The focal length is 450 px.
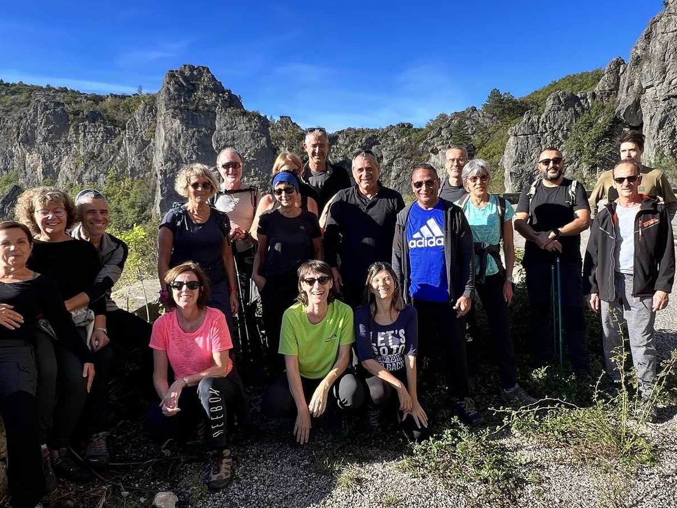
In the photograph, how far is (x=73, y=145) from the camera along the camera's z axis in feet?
234

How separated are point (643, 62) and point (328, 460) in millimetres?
48972

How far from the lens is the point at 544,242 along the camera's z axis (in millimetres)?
3872

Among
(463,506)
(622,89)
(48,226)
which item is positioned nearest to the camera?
(463,506)

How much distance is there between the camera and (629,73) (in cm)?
4027

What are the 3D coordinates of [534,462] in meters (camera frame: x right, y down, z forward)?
(1.36, 1.45, 3.01)

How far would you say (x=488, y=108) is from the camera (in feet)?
203

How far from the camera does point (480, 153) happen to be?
55.7 metres

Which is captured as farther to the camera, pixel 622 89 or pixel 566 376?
pixel 622 89

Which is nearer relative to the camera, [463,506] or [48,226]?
[463,506]

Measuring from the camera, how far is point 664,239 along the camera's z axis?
3425 mm

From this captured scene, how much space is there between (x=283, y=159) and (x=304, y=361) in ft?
6.97

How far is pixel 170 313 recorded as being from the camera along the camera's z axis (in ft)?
11.0

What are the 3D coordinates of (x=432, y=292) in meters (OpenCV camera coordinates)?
(0.76, 0.31, 3.53)

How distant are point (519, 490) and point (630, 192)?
249 cm

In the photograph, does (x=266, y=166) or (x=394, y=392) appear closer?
(x=394, y=392)

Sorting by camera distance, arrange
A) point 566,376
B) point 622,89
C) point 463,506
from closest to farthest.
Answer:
1. point 463,506
2. point 566,376
3. point 622,89

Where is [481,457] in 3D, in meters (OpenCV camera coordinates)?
(0.99, 1.41, 3.03)

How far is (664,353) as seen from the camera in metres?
4.87

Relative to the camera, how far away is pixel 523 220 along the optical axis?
4.10 meters

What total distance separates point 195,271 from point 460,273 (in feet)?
6.62

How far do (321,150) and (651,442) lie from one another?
12.6 feet

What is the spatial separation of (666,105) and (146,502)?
44.4m
